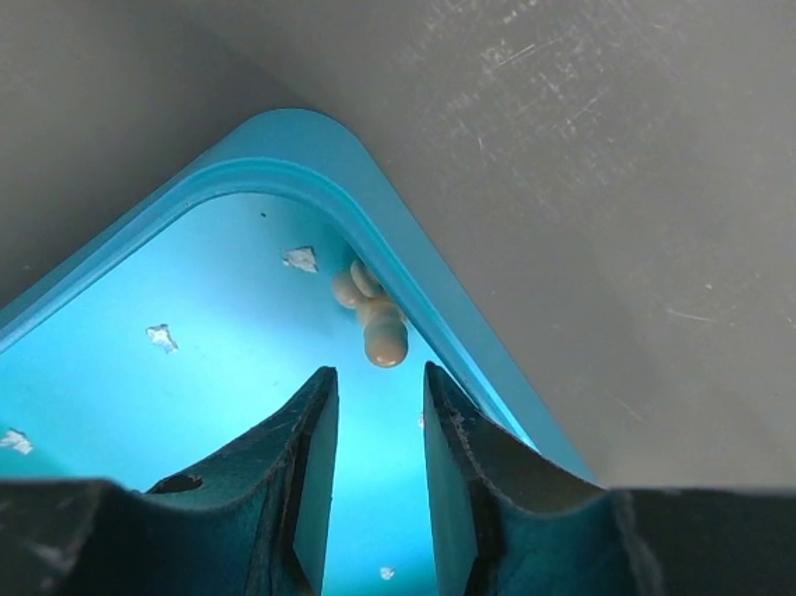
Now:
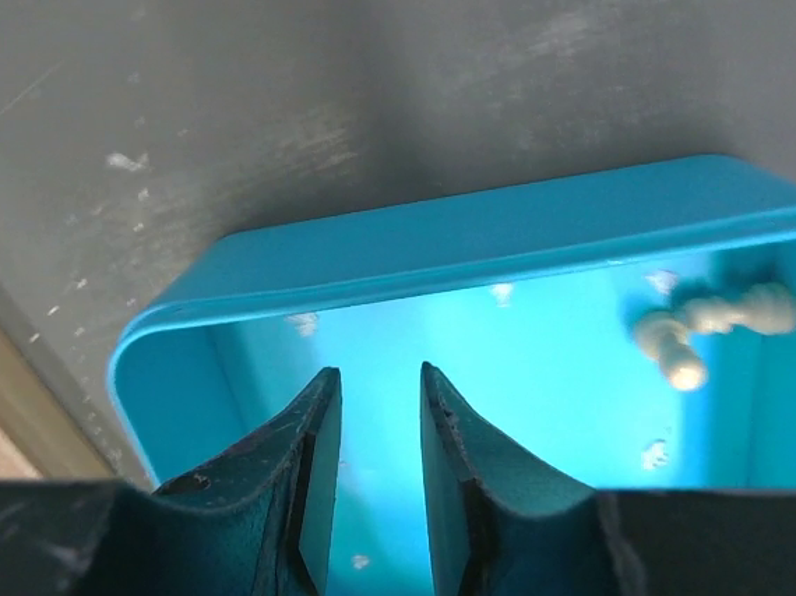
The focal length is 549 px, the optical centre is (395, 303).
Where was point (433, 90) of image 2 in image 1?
out of view
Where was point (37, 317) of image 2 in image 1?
out of view
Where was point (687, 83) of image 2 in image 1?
[175, 59]
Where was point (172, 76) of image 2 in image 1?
out of view
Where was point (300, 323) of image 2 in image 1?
[15, 443]
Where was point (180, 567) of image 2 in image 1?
on the gripper
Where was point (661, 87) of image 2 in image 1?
[153, 76]
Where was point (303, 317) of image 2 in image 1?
[13, 437]
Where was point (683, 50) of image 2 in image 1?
[145, 30]
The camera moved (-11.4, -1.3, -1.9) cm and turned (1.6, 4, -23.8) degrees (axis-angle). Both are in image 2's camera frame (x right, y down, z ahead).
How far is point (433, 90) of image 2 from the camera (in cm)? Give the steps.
In image 1: out of view, so can't triangulate
Depth by eye ~ 15.5 cm
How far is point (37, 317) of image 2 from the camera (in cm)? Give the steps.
In image 1: out of view, so can't triangulate
Depth by eye ~ 19.7 cm
